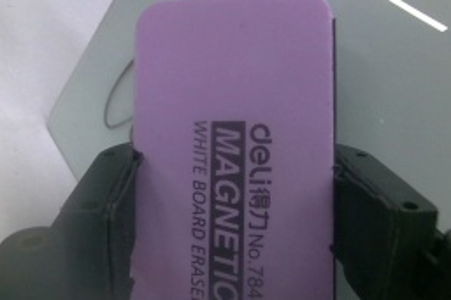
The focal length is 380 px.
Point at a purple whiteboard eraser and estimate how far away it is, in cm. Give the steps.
Pixel: (234, 258)
Opposite edges: (138, 173), (331, 175)
Size in the image = sqrt((331 - 138)^2 + (175 - 173)^2) = 193 px
Physical size ≈ 4.1 cm
Depth = focal length * physical size / size in the image = 380 * 4.1 / 193 = 8.1 cm
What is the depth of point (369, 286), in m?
0.071
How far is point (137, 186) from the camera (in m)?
0.086
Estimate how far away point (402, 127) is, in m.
0.101
